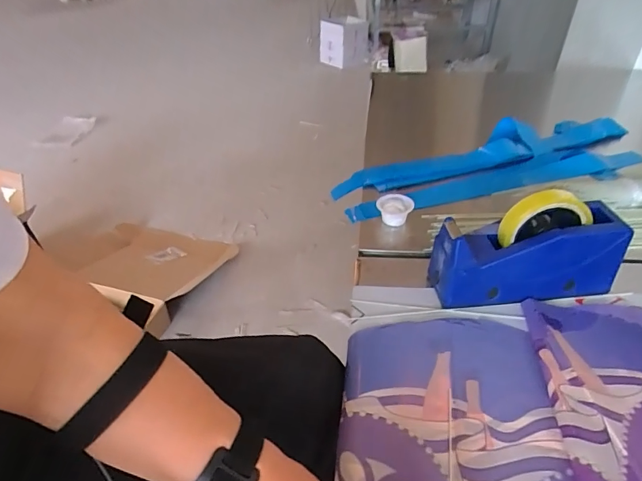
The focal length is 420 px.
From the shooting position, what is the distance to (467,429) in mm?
379

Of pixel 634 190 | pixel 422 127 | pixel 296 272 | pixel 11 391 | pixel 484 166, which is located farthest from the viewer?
pixel 422 127

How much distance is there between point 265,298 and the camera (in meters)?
1.20

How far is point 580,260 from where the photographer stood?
46.1 cm

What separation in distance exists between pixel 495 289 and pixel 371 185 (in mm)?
300

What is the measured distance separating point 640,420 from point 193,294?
1.05 metres

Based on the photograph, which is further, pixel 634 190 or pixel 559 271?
pixel 634 190

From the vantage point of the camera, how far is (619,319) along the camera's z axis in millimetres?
464

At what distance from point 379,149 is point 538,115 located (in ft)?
1.83

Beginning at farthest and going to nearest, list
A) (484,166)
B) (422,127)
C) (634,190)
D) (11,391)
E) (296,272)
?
(422,127) → (296,272) → (484,166) → (634,190) → (11,391)

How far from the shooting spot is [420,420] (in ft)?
1.27

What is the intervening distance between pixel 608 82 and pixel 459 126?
1.439 feet

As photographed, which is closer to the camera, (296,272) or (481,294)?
(481,294)

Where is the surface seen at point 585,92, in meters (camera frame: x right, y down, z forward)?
(0.821, -0.457, 1.281)

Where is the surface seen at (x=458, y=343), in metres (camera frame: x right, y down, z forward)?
(0.149, 0.111, 0.450)

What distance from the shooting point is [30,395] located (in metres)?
0.25

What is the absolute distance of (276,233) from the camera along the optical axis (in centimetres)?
139.4

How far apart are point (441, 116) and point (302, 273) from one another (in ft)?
2.26

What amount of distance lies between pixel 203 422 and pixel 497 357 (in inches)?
11.91

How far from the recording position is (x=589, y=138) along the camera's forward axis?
2.545 feet

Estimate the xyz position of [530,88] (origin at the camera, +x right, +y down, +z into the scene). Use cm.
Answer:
(67.9, -49.1, 134.1)

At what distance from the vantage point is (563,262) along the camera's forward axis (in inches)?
18.16

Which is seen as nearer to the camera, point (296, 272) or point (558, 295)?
point (558, 295)
